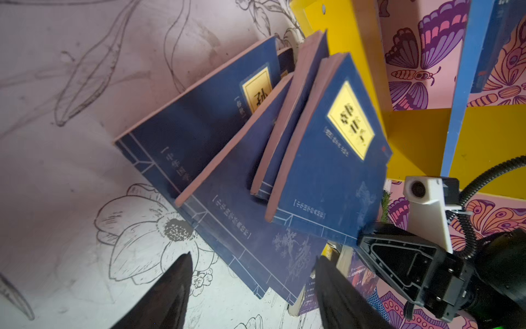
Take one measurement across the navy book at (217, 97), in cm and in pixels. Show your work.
Real span ≈ 12.9 cm
Edges: (141, 173), (275, 42)
Span in the image = √((275 − 141)² + (173 − 42)²) = 187 px
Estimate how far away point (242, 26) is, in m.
0.156
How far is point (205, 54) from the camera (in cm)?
13.5
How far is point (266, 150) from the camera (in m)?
0.133
